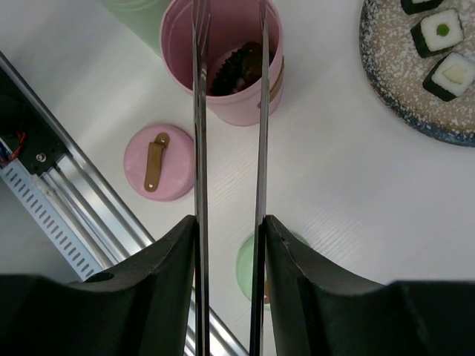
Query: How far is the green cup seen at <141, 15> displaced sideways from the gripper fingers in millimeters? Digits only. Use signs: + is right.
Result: -91
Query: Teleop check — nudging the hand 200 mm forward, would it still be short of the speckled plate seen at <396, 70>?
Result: yes
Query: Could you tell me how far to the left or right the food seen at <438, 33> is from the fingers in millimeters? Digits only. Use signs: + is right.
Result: 232
